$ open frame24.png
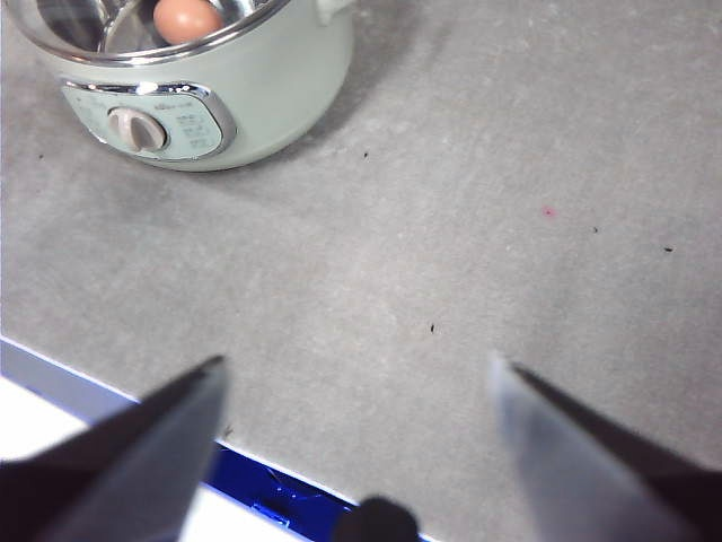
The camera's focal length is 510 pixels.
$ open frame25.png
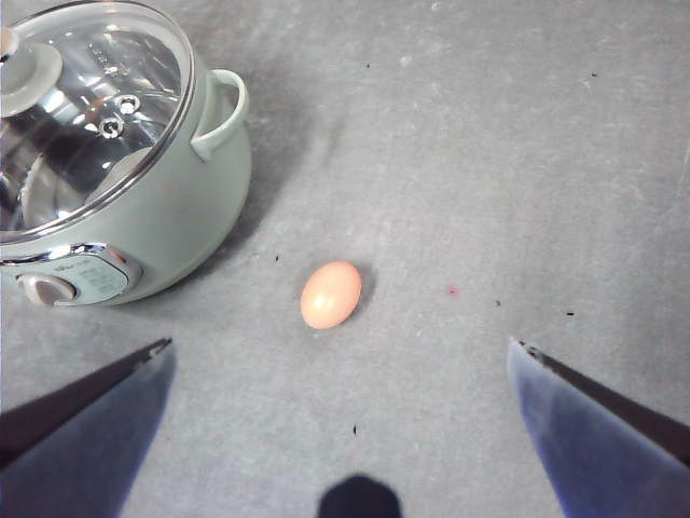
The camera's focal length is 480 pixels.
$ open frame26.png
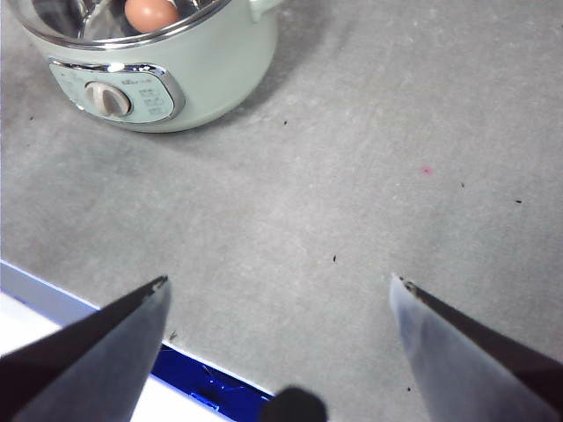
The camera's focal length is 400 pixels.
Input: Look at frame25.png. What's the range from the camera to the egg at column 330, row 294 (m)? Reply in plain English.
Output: About 0.376 m from the camera.
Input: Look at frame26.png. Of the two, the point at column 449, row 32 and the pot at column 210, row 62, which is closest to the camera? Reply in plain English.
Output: The pot at column 210, row 62 is closest.
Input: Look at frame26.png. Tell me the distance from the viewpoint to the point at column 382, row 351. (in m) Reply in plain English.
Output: Close to 0.338 m.
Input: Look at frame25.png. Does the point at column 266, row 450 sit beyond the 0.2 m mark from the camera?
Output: Yes
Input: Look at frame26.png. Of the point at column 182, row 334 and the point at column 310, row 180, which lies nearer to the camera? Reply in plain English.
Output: The point at column 182, row 334 is the nearer one.
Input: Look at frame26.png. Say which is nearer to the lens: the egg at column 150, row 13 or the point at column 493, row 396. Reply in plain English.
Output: Going with the point at column 493, row 396.
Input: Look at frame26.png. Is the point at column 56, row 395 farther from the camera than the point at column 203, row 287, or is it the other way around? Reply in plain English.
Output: The point at column 203, row 287 is the farther one.
